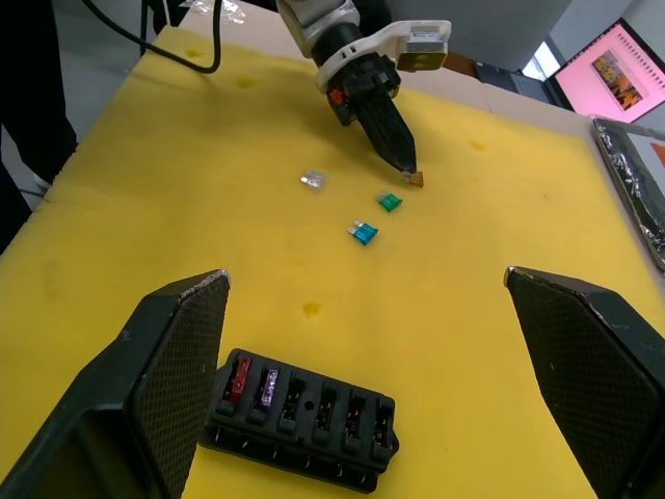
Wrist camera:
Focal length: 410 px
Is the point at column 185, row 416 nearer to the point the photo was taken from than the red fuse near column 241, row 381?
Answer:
Yes.
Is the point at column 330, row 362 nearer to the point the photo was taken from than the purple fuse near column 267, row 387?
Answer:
No.
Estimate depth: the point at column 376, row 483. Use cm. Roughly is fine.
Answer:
20 cm.
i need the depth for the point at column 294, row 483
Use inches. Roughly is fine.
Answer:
8 in.
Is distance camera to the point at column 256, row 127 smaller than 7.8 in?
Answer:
No.
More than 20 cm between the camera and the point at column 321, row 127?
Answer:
Yes.
